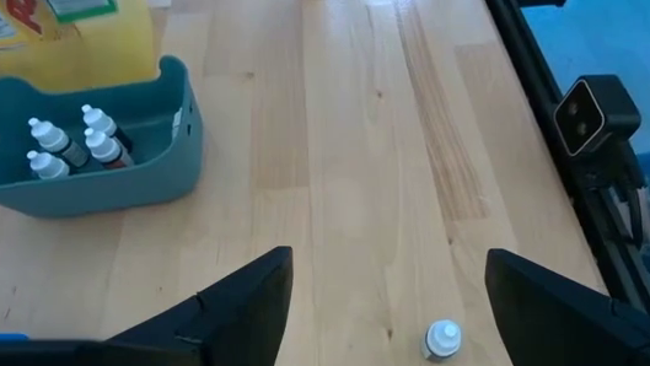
<question>Calculate the distance from point x=559, y=32 to point x=81, y=95. In m, please. Tell me briefly.</question>
<answer>I'd say 1.773 m.</answer>
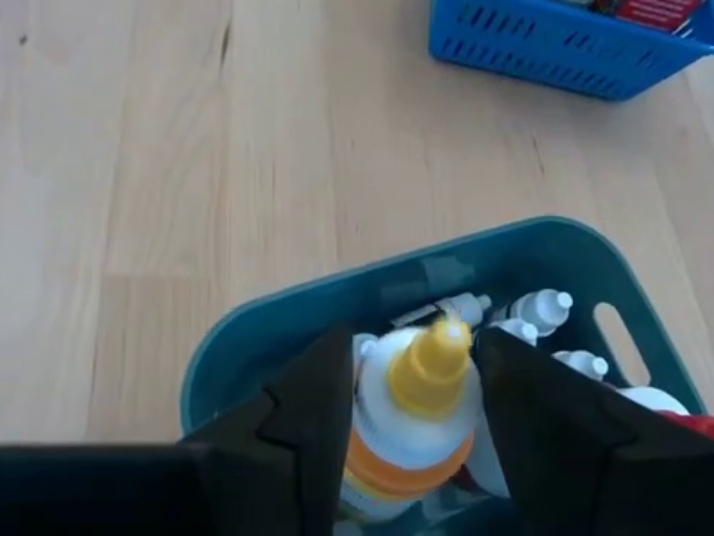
<question>Calculate the distance from point x=546, y=359 to point x=366, y=450. In m, please. Tell me briefly.</question>
<answer>I'd say 0.045 m.</answer>
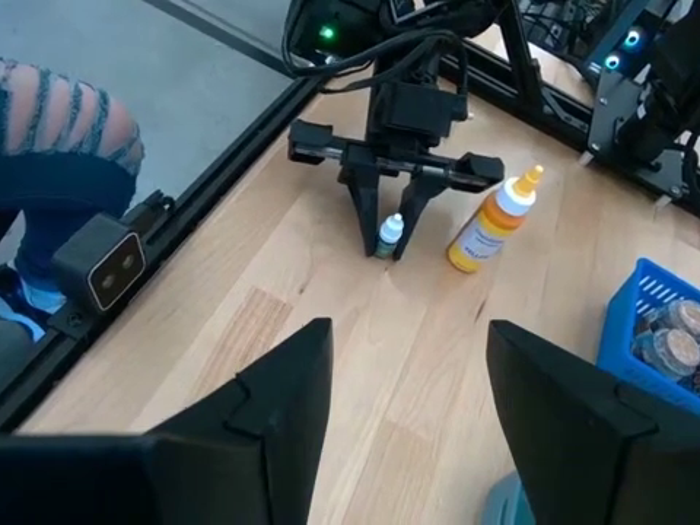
<question>Calculate the distance from point x=432, y=302 to point x=283, y=465. In m, please. Tell me briefly.</question>
<answer>I'd say 0.334 m.</answer>
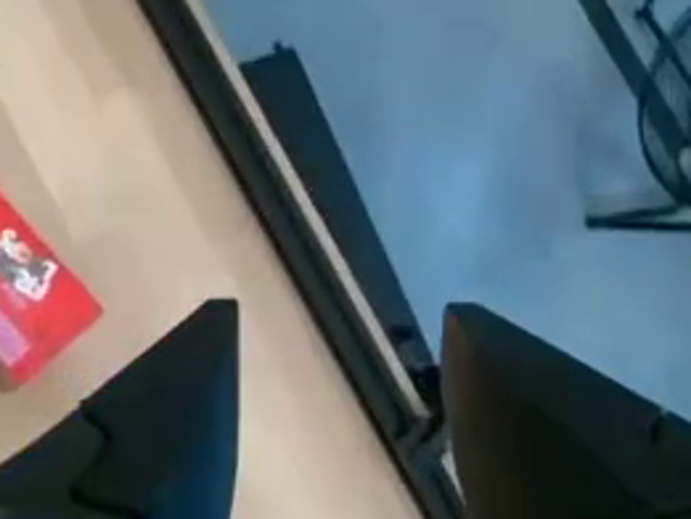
<question>Calculate the distance from point x=652, y=358 to point x=329, y=258. In m, please. Tell me briefly.</question>
<answer>I'd say 1.404 m.</answer>
